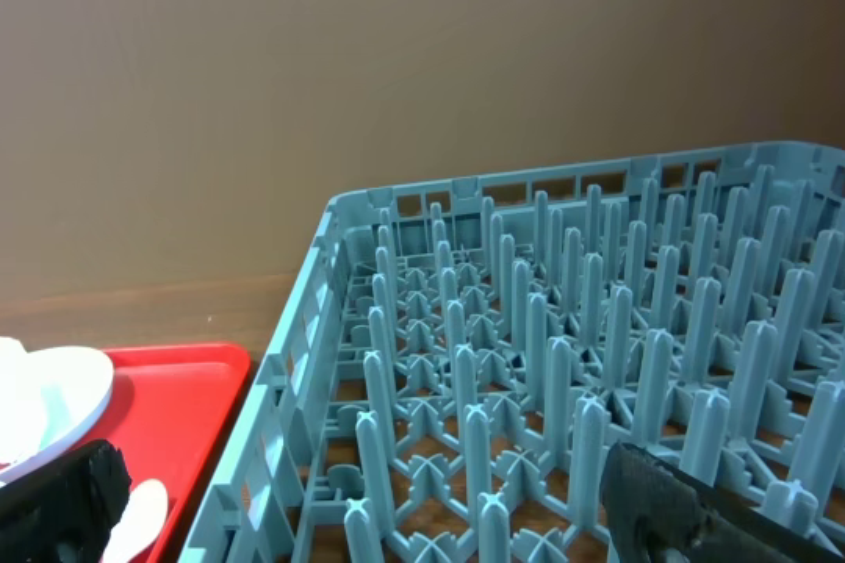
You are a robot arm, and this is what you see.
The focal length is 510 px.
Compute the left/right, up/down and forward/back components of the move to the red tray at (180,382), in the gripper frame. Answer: 16.4 cm to the left, 20.2 cm down and 30.4 cm forward
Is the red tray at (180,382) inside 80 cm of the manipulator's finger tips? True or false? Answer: True
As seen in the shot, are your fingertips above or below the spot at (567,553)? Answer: Above
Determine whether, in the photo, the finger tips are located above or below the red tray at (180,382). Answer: Below
